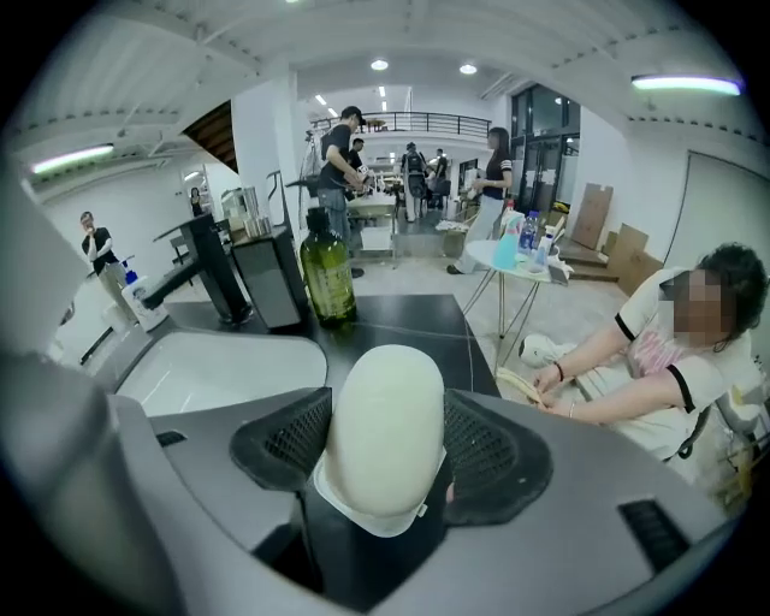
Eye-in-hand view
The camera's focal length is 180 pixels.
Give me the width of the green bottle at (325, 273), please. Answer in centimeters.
5.7 centimeters
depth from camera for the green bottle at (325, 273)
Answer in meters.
0.211 meters
